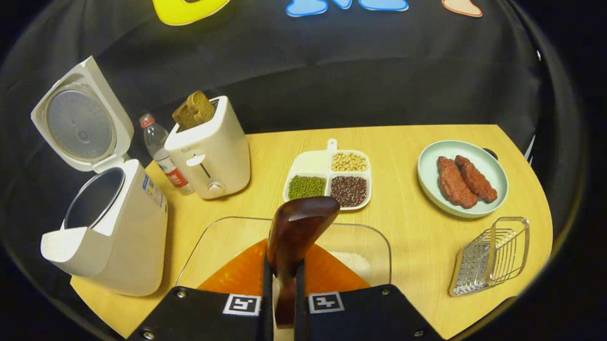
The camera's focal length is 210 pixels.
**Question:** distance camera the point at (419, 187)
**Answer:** Approximately 31.7 cm

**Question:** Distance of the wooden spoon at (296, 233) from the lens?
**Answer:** Approximately 7.8 cm

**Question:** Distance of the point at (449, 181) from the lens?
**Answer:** Approximately 28.4 cm

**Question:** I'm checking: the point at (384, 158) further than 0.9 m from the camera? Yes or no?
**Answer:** No

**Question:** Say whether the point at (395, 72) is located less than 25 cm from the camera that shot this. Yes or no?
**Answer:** No

